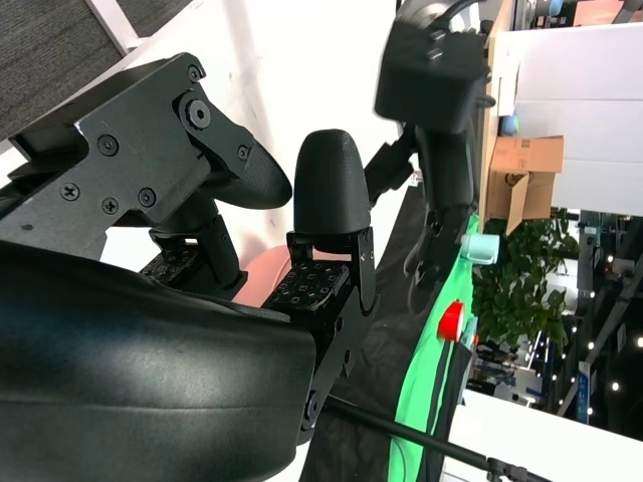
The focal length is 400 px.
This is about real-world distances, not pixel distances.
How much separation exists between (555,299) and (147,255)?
3.916 metres

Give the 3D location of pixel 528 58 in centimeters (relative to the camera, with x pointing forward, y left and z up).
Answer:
(184.2, -96.3, 87.0)

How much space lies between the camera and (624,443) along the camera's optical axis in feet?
5.155

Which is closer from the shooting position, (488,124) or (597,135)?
(488,124)

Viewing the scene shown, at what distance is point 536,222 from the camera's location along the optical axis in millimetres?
3659

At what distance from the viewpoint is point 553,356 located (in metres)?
5.283

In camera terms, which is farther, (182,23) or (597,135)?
(597,135)

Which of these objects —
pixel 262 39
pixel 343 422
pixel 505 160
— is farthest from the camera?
pixel 505 160

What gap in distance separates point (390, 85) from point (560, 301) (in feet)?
12.834

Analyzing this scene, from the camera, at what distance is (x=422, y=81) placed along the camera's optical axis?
187mm

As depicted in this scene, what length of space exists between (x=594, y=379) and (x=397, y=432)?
5.874 meters

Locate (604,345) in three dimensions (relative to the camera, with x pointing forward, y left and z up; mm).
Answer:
(5215, -3731, -1363)

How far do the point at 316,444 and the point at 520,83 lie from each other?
6.256 feet

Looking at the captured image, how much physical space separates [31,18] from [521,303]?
373.1cm

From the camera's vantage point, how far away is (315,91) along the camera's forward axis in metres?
0.458

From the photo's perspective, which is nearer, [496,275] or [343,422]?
[343,422]

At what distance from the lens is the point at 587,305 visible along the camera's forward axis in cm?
520.7

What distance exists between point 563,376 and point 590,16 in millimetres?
4558

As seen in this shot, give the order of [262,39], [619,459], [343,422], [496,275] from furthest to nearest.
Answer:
[496,275] > [619,459] > [343,422] > [262,39]

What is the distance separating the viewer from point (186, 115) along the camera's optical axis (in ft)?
0.291

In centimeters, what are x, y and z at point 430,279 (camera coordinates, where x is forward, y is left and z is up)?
(32.3, -8.7, -2.9)

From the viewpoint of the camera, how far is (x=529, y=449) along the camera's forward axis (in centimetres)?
155.6

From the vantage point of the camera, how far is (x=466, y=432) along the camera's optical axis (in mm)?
1603
